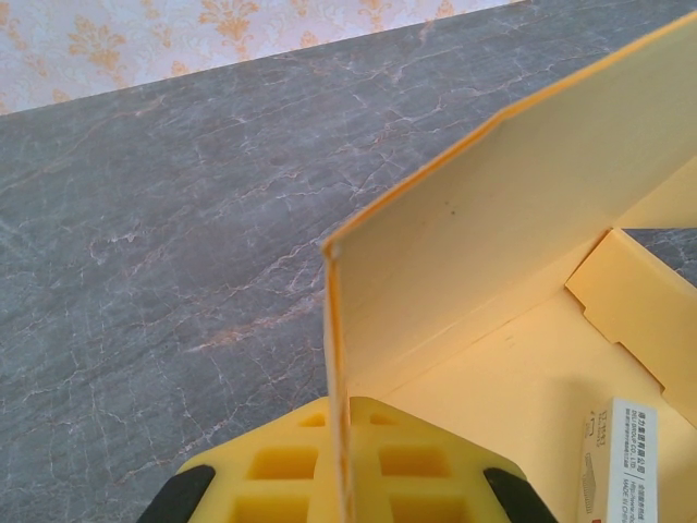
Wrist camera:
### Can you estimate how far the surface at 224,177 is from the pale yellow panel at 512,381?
~24.7 cm

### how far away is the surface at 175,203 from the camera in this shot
~32.1 cm

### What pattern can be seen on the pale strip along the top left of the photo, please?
An orange floral pattern

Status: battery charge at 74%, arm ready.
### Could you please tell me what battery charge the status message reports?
The status message reports a battery charge of 74%.

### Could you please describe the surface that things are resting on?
Things are resting on a dark grey surface with a marble-like look.

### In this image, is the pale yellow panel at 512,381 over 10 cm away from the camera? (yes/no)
yes

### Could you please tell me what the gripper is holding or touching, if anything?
The edge of a yellow panel

